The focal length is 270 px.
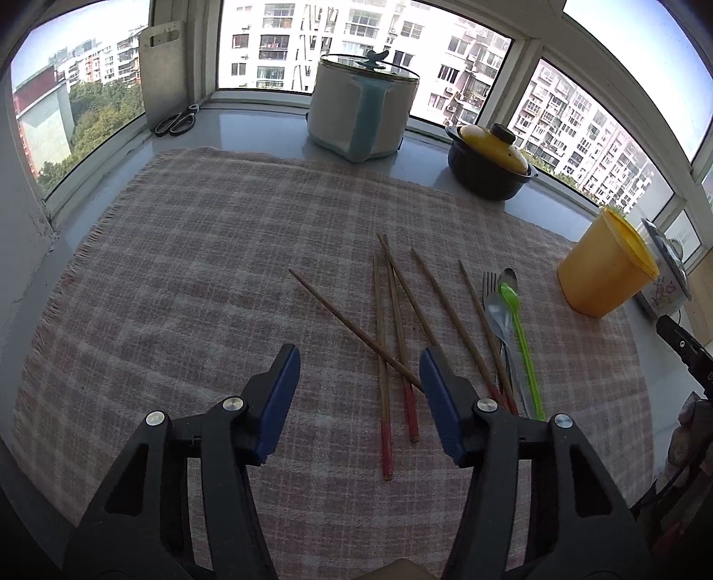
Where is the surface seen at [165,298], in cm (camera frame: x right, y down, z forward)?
(-18.2, 1.6, 21.3)

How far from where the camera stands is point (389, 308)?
0.262 metres

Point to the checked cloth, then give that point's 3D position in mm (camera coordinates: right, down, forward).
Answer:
(201, 268), at (-155, -13, 241)

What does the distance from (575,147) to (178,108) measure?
3.253ft

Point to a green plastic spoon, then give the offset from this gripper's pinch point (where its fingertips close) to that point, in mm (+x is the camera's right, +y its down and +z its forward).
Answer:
(519,330), offset (188, 22, 144)

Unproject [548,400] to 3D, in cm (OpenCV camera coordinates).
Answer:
(21.3, 13.3, 23.1)

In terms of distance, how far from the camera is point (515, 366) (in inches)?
9.83

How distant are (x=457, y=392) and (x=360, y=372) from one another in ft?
0.476

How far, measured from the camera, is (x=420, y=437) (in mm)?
194

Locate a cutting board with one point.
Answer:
(163, 67)

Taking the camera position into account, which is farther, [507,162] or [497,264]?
[507,162]

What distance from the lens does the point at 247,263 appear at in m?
0.257

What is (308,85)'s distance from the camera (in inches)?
19.78

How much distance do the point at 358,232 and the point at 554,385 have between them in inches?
11.72

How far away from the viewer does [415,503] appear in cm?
15.9

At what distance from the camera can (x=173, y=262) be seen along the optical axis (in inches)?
9.35

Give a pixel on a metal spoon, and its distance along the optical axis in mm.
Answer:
[508,279], 308 mm

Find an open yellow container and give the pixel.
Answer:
(602, 268)

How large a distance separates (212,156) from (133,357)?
1.041 feet

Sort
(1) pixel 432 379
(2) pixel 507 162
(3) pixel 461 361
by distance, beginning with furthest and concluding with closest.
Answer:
(2) pixel 507 162 → (3) pixel 461 361 → (1) pixel 432 379

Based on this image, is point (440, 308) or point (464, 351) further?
point (440, 308)

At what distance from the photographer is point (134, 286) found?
0.210m
